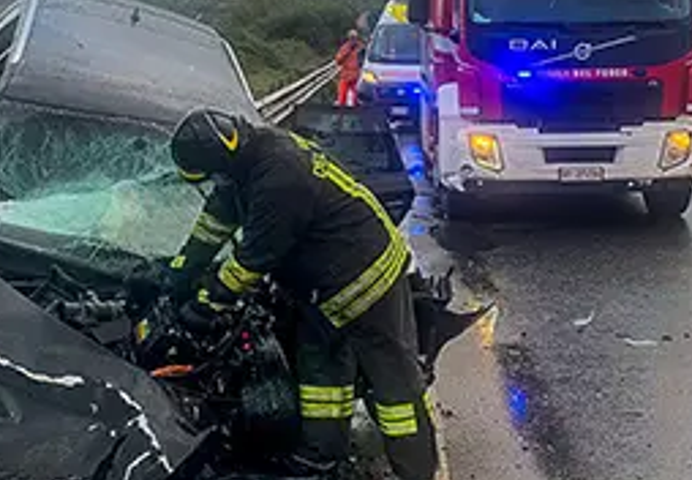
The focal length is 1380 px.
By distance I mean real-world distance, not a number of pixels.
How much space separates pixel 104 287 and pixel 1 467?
50.9 inches

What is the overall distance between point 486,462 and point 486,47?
5.67m

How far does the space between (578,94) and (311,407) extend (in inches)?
252

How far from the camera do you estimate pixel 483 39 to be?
10560 millimetres

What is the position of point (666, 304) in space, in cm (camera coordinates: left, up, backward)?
(-195, -39, -835)

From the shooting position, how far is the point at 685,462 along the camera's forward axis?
543 cm

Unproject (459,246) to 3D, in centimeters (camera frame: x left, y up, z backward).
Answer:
(-86, -5, -1049)

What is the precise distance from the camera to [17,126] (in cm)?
566

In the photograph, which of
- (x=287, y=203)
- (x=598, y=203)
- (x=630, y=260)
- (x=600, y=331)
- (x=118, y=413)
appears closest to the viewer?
(x=118, y=413)

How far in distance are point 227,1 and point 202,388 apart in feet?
145

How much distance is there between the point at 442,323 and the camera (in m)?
5.50

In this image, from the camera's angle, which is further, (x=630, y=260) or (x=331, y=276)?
(x=630, y=260)

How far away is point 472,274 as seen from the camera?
30.8ft

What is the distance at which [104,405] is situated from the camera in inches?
153

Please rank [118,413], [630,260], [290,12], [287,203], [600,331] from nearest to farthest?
[118,413] < [287,203] < [600,331] < [630,260] < [290,12]

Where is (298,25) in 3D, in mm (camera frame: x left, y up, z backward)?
(1536, 6910, -44432)

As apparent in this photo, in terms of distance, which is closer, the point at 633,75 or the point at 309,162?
the point at 309,162

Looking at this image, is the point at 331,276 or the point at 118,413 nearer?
the point at 118,413

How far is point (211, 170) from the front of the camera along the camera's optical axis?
15.5 ft

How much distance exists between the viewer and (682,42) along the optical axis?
34.4ft

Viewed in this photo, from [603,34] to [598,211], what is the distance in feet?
7.38

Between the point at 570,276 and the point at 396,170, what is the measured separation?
141 centimetres

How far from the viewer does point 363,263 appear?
187 inches
